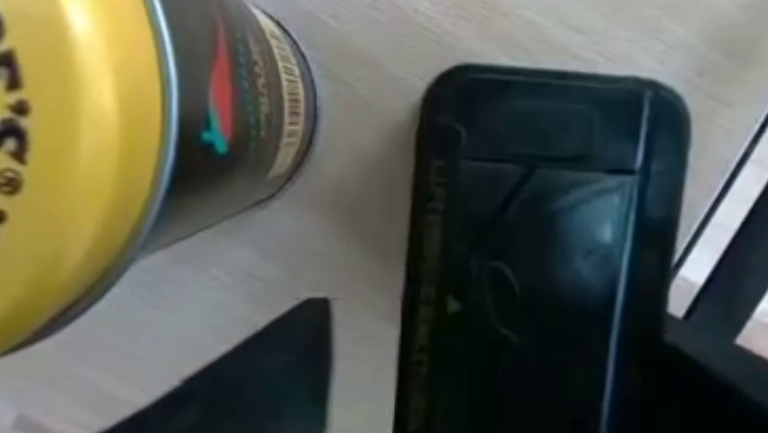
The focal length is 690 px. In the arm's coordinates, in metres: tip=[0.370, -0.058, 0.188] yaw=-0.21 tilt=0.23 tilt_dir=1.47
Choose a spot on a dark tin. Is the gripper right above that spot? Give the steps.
Dark tin: at (534, 292)
Spot straight below the gripper: (482, 325)
Gap right in the picture ≈ 0.005 m
Gap up in the picture ≈ 0.011 m
Picture right, in the arm's axes = (cos(yaw), sin(yaw)) = (cos(-0.21), sin(-0.21)) = (0.978, -0.208)
Picture up, in the arm's axes = (-sin(yaw), cos(yaw)) = (0.208, 0.978)
Move = gap right × picture right + gap up × picture up = 0.005 × (0.978, -0.208) + 0.011 × (0.208, 0.978) = (0.007, 0.010) m
Target = tip + move = (0.370, -0.058) + (0.007, 0.010) = (0.377, -0.048) m
Length of the move = √(0.007² + 0.010²) = 0.012 m
Lined up (within 0.02 m)? 0.012 < 0.02, so yes
